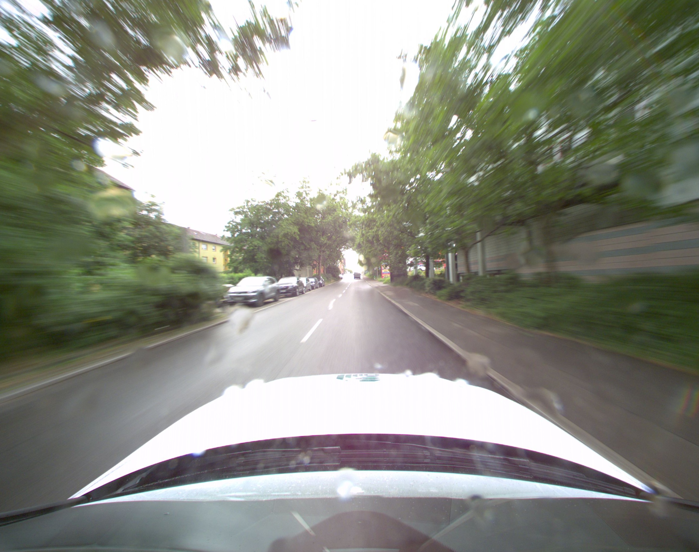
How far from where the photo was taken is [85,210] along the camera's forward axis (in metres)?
5.34

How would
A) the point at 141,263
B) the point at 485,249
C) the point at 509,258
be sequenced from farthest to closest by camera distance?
the point at 485,249 → the point at 509,258 → the point at 141,263

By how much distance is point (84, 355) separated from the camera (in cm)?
487

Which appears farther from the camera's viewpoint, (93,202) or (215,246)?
(215,246)

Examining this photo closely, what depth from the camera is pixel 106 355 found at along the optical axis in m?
5.09

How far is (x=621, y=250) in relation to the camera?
410 inches

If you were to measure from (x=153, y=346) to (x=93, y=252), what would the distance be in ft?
7.34

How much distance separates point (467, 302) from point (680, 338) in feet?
23.7

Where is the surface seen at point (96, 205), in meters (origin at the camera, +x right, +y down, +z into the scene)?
(-5.86, -1.55, 5.95)

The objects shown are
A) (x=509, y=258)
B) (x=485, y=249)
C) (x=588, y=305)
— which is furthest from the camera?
(x=485, y=249)

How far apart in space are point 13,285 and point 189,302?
16.9 ft

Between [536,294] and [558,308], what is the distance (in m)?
1.82

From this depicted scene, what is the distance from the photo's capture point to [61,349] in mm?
4925

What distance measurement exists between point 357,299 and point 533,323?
11.4 m

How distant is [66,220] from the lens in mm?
5194

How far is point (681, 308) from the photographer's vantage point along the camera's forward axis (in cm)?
390

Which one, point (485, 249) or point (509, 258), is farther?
point (485, 249)

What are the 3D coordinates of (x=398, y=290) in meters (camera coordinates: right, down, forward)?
(3.83, 1.35, 22.94)

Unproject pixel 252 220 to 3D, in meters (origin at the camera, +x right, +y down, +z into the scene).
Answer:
(-14.25, -7.47, 36.53)

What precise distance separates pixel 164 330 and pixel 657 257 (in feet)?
50.2

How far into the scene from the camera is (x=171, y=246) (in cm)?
2546

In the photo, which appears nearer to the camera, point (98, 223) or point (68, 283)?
point (68, 283)

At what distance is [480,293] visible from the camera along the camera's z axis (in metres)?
9.75
